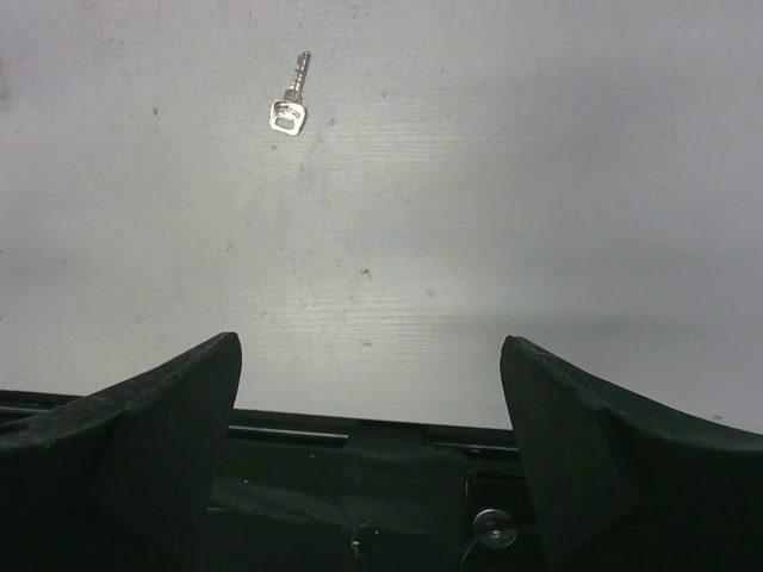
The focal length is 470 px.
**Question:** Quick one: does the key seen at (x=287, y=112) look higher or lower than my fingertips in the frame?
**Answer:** Higher

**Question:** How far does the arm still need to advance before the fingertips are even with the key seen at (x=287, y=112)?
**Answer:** 208 mm

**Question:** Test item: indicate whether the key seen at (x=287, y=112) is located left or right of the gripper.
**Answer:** Left

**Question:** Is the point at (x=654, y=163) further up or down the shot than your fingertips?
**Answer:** Up

